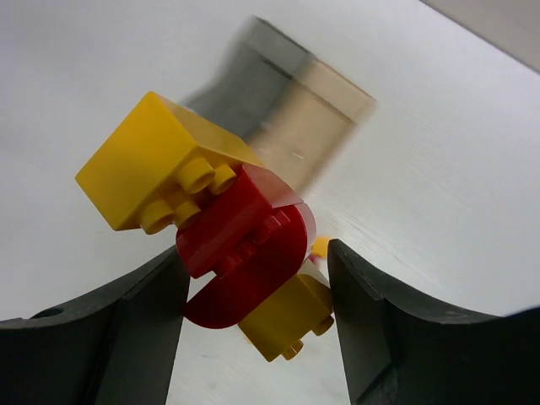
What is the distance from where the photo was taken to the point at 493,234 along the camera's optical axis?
39.3 cm

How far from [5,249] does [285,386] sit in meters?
0.374

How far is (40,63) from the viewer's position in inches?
16.88

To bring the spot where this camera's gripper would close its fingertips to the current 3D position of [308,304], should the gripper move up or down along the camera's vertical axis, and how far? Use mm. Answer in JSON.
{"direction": "down", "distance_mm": 18}

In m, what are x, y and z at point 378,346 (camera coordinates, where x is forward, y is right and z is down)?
(0.081, 0.026, 0.035)

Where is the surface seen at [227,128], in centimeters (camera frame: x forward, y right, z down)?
(41.3, -5.5, -9.4)

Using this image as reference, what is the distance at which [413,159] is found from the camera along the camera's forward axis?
1.331 ft

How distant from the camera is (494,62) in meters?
0.418

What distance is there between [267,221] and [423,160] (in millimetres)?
361

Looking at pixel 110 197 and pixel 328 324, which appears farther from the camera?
pixel 328 324

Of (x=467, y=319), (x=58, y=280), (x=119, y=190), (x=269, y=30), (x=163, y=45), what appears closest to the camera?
(x=467, y=319)

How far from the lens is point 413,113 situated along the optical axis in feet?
1.352

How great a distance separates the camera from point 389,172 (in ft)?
1.326

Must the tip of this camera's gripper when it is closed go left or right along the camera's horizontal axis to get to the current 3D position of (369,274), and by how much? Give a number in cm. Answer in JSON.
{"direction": "right", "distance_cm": 3.5}

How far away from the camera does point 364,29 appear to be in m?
0.426

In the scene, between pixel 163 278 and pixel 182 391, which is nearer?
pixel 163 278

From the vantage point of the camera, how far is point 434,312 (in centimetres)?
7.1

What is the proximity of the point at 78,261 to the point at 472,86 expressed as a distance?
0.533 meters

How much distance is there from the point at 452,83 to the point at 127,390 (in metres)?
0.470

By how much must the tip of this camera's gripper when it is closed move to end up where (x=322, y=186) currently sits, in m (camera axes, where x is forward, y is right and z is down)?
(0.255, 0.067, -0.042)

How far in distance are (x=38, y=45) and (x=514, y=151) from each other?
0.621 metres

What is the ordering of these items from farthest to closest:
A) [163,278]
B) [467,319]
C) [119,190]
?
[163,278] > [119,190] > [467,319]

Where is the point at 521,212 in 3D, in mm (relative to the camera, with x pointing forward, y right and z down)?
(396, 299, 9)

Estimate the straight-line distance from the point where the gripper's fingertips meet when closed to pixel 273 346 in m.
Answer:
0.042

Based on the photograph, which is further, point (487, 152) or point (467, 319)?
point (487, 152)

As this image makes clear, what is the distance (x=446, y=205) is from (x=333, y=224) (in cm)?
13.9

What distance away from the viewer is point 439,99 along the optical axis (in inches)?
16.28
